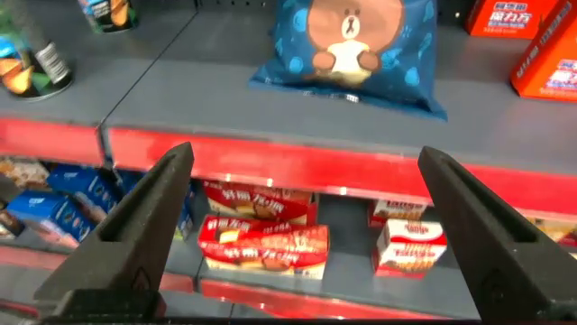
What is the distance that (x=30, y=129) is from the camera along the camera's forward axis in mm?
293

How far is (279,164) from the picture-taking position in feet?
0.89

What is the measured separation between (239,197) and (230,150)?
0.33 metres

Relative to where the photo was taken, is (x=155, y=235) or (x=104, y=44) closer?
(x=155, y=235)

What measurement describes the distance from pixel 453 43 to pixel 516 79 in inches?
4.02

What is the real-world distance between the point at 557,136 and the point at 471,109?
0.07 m

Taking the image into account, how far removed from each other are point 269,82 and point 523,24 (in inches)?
13.13

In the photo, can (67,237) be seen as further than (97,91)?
Yes

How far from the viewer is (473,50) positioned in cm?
36.7

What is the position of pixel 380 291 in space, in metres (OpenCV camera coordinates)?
(0.168, 0.237, 0.541)

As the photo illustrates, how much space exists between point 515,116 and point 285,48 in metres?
0.23

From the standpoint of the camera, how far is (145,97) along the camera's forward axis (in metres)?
0.30

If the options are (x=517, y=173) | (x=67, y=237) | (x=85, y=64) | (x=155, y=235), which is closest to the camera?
(x=155, y=235)

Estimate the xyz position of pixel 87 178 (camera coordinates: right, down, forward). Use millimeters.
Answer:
(-400, 32, 583)

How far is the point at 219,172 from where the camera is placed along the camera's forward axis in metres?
0.28

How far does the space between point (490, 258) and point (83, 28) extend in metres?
0.52

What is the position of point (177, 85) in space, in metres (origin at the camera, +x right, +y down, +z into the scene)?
(-0.120, -0.083, 0.317)

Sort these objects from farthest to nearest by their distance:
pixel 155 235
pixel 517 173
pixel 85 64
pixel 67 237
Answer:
pixel 67 237 > pixel 85 64 > pixel 517 173 > pixel 155 235

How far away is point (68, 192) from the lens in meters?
0.57

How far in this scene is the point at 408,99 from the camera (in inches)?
10.89

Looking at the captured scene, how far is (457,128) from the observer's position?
27.3 cm

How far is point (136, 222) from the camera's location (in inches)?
3.20

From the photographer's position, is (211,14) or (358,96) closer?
(358,96)
